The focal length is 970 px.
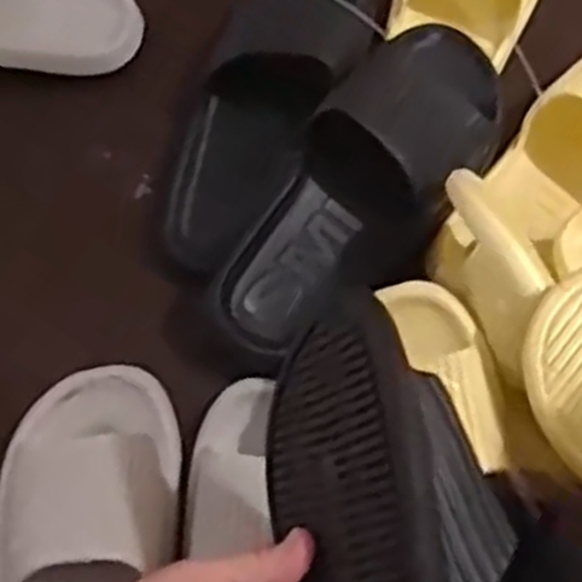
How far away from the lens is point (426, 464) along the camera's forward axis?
1.360 feet

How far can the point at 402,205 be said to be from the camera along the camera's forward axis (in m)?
0.621

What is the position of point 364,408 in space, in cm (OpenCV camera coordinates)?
(3.3, 5.3, 43.7)

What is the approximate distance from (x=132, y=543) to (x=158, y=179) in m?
0.273

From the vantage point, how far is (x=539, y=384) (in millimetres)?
520

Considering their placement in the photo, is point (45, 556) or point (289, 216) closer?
point (45, 556)

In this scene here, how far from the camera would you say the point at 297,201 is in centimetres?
65.2

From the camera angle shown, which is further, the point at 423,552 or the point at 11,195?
the point at 11,195

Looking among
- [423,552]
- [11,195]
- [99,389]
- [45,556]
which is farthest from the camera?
[11,195]

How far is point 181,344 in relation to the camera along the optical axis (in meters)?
0.668

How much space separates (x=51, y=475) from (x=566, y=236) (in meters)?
0.353

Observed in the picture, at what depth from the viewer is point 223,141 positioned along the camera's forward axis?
0.699 meters

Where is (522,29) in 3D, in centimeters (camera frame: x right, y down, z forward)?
(17.3, -19.6, 72.8)

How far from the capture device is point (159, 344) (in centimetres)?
66.7

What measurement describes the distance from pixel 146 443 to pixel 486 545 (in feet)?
0.822

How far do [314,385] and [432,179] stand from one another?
0.687ft

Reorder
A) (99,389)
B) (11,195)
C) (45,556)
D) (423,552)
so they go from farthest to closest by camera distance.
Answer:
(11,195)
(99,389)
(45,556)
(423,552)

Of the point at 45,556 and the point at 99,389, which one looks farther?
the point at 99,389

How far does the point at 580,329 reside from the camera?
52.0cm

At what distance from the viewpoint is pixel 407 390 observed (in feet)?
1.372

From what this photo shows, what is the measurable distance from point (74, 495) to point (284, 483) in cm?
17.1

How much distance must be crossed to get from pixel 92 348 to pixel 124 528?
142 mm

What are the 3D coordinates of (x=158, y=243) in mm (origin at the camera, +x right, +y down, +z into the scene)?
(-95, -34, 692)
